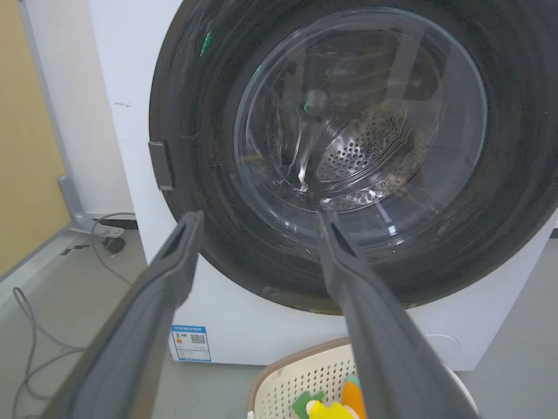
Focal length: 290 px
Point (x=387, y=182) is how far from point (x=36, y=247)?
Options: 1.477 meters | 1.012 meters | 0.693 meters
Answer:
1.012 meters
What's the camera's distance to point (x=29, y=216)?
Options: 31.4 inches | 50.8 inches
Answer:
31.4 inches
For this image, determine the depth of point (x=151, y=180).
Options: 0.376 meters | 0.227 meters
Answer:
0.376 meters
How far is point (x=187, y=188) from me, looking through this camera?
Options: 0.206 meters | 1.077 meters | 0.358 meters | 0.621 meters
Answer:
0.358 meters
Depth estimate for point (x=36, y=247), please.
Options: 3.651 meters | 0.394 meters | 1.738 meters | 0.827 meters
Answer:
0.827 meters
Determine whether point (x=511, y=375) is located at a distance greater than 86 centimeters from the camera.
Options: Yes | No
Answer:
No
